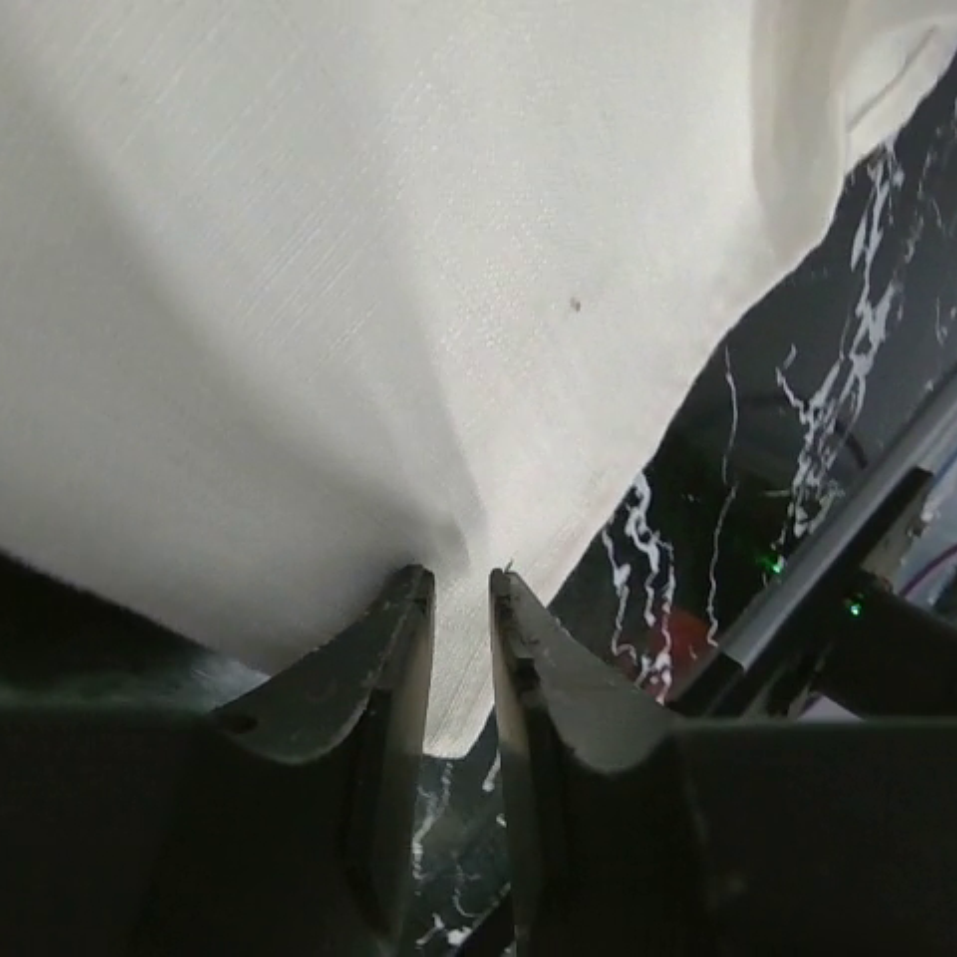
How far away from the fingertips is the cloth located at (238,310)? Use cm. 7.1
